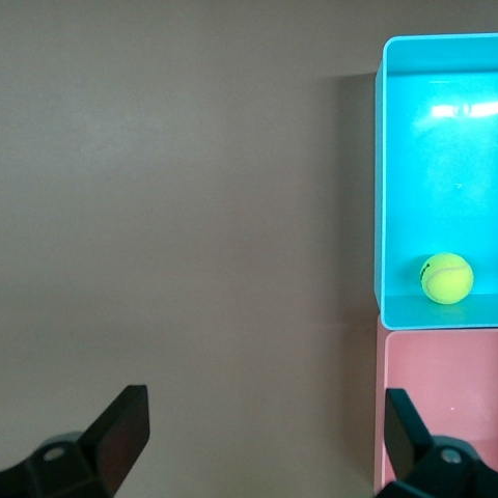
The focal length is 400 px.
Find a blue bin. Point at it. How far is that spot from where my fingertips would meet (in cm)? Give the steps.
Where the fingertips would meet: at (269, 396), depth ≈ 16.4 cm
Blue bin: at (493, 119), depth ≈ 52.3 cm
Forward = object depth - fingertip depth = 52.3 - 16.4 = 35.9 cm
Right of the fingertips ≈ 26.9 cm
Down from the fingertips ≈ -23.2 cm
Distance = √(forward² + right² + down²) = √(35.9² + 26.9² + (-23.2)²) = 50.5 cm
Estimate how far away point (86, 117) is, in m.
0.527
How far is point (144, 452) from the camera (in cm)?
61.7
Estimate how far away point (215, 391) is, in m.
0.596
